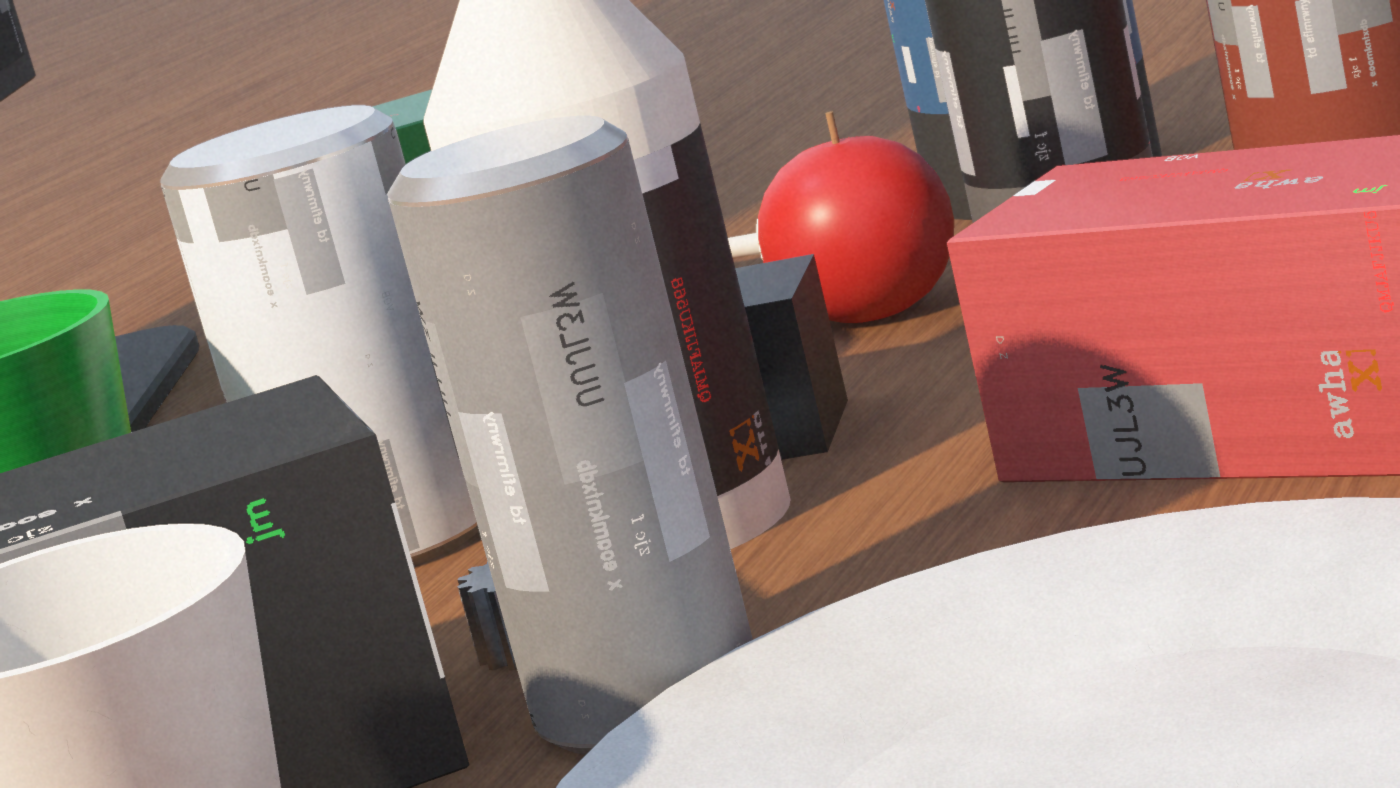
Which of these is closer to the viewer: the point at (1016, 183) or the can seen at (571, 417)?
the can seen at (571, 417)
Is it the point at (272, 270) or the point at (1211, 60) that's closer to the camera?
the point at (272, 270)
Please report the distance between the lens and the point at (478, 259). Give it in centimeters.
~56.9cm
